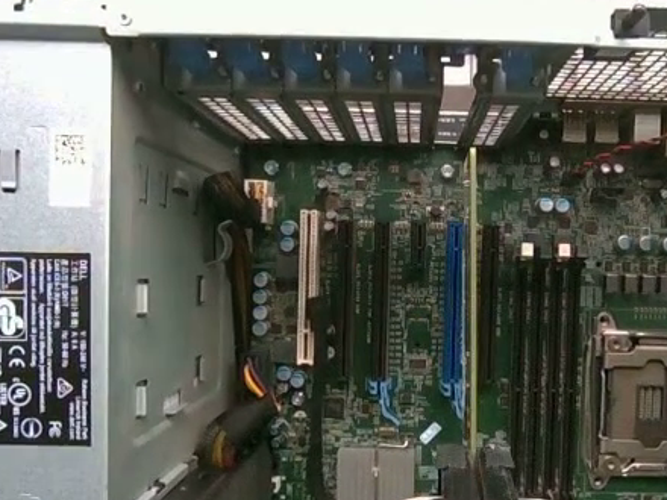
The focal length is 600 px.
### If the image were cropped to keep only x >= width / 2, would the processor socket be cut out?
no

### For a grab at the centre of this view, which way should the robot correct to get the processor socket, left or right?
right

